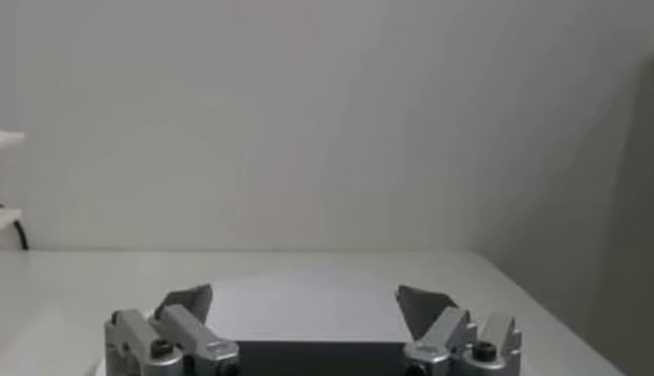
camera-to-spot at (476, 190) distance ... 0.683 metres
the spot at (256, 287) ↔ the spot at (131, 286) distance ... 0.152 metres
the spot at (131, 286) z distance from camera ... 0.540 metres
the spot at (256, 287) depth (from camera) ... 0.509 metres
